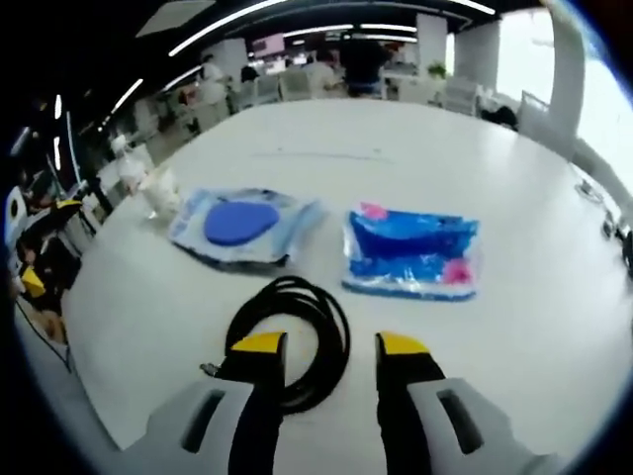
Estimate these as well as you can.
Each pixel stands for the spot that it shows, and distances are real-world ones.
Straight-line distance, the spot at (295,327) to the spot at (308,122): 54.5 cm.
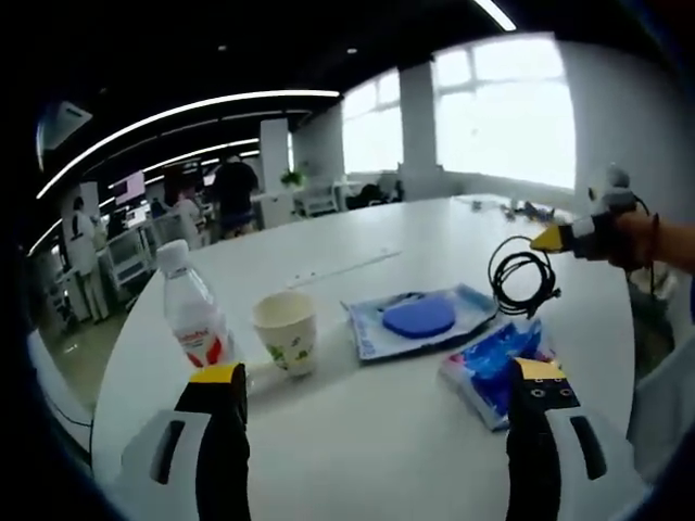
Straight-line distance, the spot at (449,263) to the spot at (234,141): 610.1 cm.
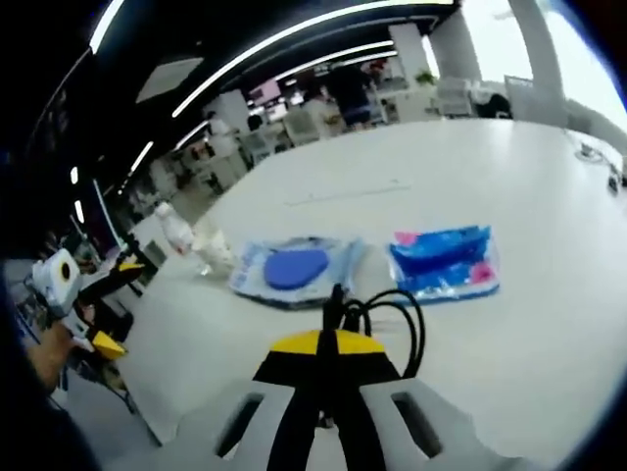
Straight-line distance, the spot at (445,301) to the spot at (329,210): 28.1 cm.
